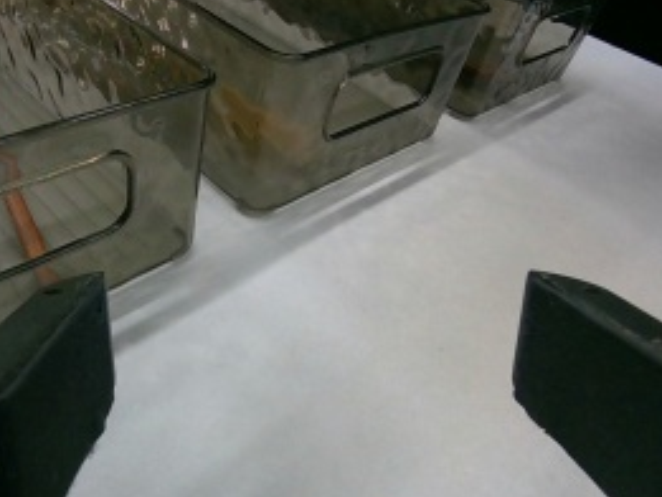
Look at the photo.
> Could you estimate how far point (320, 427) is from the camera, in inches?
Maybe 7.1in.
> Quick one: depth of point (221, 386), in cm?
18.1cm.
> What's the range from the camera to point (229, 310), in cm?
20.6cm from the camera.
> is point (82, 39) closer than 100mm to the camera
no
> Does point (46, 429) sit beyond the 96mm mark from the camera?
no
